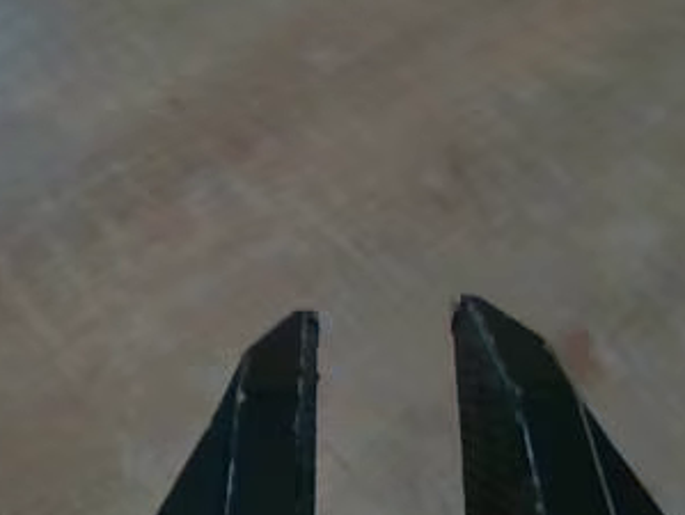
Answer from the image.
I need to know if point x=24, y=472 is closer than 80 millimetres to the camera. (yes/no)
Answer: no
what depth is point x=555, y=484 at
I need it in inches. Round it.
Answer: 3 inches
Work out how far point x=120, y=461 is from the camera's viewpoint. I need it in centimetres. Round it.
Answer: 20 centimetres
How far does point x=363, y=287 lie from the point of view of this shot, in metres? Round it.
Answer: 0.23 metres
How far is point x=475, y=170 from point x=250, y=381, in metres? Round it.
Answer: 0.17 metres
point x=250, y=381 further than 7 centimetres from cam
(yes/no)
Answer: yes
